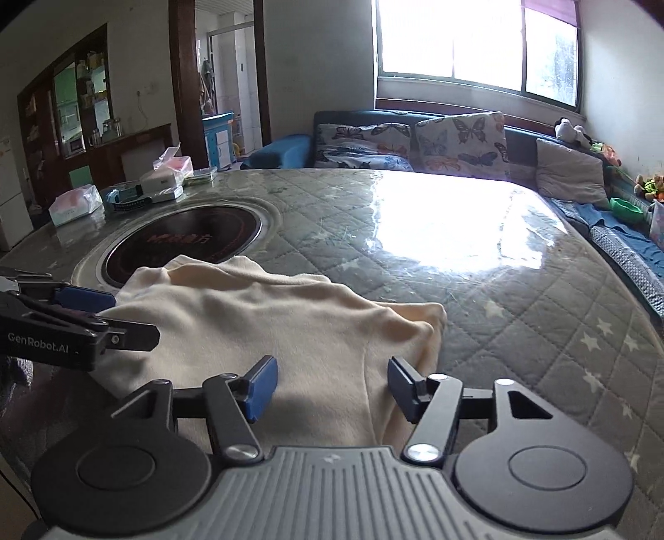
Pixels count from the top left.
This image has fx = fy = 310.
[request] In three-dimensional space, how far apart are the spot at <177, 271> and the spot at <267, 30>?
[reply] They're about 230.0 centimeters apart.
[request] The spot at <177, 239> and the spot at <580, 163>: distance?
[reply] About 237.4 centimeters apart.
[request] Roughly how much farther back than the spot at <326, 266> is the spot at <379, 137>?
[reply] Close to 147.3 centimeters.
